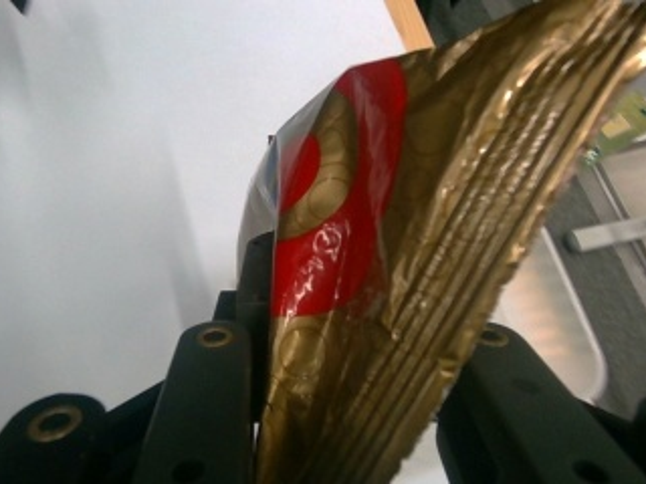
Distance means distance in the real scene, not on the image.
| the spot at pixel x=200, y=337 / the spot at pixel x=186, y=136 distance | 31.2 cm |
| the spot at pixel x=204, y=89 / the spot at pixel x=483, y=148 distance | 36.2 cm |
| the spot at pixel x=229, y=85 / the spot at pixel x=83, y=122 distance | 12.7 cm |
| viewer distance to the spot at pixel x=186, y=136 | 35.5 cm |
